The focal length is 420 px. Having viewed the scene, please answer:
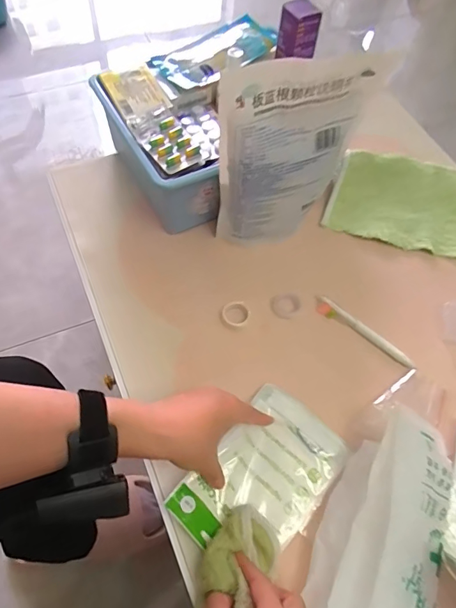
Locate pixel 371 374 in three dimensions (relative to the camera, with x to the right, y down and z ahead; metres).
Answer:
(0.169, 0.083, 0.508)

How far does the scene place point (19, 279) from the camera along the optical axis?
0.94 meters

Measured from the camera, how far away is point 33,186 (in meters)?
1.05

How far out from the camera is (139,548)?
0.68m

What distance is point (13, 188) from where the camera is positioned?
1.06m

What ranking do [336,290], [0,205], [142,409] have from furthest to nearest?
1. [0,205]
2. [336,290]
3. [142,409]

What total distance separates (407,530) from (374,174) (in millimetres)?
464

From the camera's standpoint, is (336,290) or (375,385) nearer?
(375,385)

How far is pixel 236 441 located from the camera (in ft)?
1.45

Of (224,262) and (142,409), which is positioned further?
(224,262)

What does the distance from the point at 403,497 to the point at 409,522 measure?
2.1 centimetres

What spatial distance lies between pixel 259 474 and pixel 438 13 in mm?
2056

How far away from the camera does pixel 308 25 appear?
0.55 metres

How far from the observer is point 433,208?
627 millimetres

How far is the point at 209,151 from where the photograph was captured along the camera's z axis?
51.9cm

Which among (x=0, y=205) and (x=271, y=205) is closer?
(x=271, y=205)

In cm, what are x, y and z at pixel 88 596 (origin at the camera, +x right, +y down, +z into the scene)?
(-22.5, 46.9, 66.3)

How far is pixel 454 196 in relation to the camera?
0.64 metres

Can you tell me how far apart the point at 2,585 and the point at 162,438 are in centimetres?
55.6

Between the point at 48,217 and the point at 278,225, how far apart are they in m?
0.68

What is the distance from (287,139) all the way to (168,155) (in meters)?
0.14

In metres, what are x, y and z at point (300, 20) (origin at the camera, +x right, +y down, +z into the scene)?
(0.089, -0.352, 0.536)

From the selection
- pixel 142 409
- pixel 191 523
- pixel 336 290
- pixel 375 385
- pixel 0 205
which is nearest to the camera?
pixel 142 409
